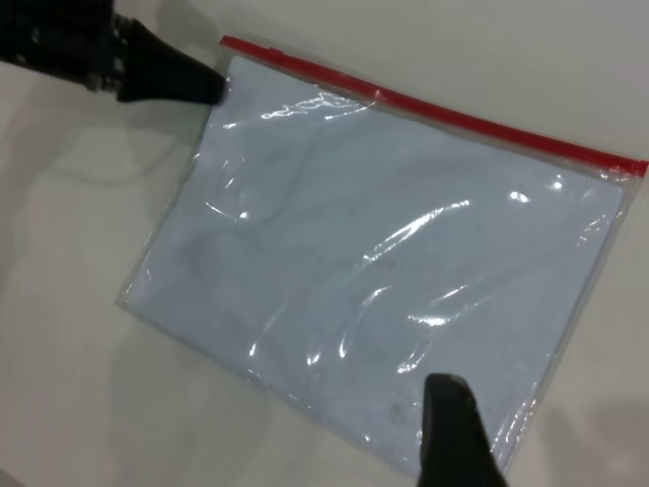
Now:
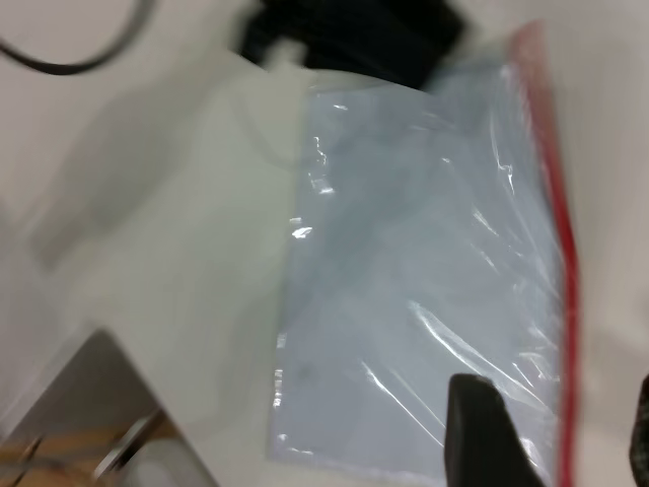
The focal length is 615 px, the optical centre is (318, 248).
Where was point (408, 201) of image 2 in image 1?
[273, 182]
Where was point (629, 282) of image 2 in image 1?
[498, 170]
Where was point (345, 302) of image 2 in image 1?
[242, 305]
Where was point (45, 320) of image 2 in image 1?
out of view
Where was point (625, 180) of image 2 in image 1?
[458, 86]
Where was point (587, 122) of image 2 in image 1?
[407, 52]
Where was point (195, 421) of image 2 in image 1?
out of view
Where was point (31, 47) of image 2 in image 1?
out of view
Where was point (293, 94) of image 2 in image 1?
[135, 133]
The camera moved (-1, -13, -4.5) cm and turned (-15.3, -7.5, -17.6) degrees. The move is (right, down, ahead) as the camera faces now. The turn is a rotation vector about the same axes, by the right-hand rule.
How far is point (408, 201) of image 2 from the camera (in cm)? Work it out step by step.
In image 1: (273, 182)
Lens distortion: small
With the camera's turn undone = (273, 182) rotated by (15.3, 7.5, 17.6) degrees = (403, 10)
Parallax in y = 10 − 201 = -191 px
Pixels from centre = 10 − 248 = -238 px
Depth = (focal length × move down − pixels from centre × move ahead) / parallax = (615 × (-13) − (-238) × (-4.5)) / (-191) = (-7995 − 1071) / (-191) = -9066 / (-191) = 47.5 cm
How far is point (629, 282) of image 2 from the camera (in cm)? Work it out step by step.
In image 1: (498, 170)
Lens distortion: small
With the camera's turn undone = (498, 170) rotated by (15.3, 7.5, 17.6) degrees = (647, 67)
Parallax in y = 67 − 282 = -215 px
Pixels from centre = 67 − 248 = -181 px
Depth = (focal length × move down − pixels from centre × move ahead) / parallax = (615 × (-13) − (-181) × (-4.5)) / (-215) = (-7995 − 814.5) / (-215) = -8809.5 / (-215) = 41.0 cm
